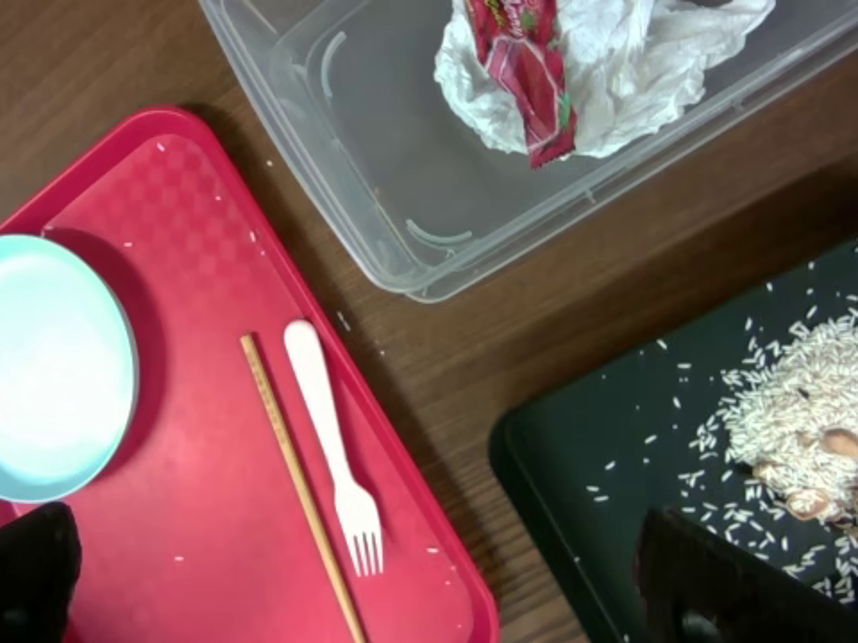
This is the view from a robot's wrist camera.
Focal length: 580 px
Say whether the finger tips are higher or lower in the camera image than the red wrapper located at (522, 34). lower
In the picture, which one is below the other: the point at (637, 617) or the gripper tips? the point at (637, 617)
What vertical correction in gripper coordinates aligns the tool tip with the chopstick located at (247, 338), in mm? down: 94 millimetres
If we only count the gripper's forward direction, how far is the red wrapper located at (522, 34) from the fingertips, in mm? 259 millimetres
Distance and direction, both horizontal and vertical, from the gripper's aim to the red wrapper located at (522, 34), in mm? right: 84 millimetres, up: 81 millimetres
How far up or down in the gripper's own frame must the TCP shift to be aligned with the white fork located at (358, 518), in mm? down: 189 millimetres
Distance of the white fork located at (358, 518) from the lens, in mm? 357 millimetres
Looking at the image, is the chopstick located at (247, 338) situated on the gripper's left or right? left
